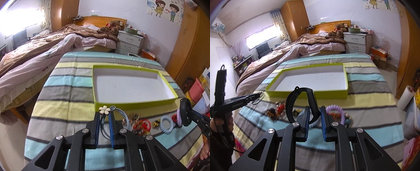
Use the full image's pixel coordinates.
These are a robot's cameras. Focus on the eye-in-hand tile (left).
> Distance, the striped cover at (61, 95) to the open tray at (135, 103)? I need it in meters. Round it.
roughly 0.18 m
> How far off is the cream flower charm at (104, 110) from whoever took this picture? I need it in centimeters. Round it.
roughly 12 cm
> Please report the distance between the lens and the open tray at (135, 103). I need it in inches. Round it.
roughly 7 in
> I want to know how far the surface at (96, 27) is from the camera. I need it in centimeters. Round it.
roughly 147 cm
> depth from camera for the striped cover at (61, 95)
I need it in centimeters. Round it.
roughly 20 cm
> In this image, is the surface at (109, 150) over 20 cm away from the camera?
no
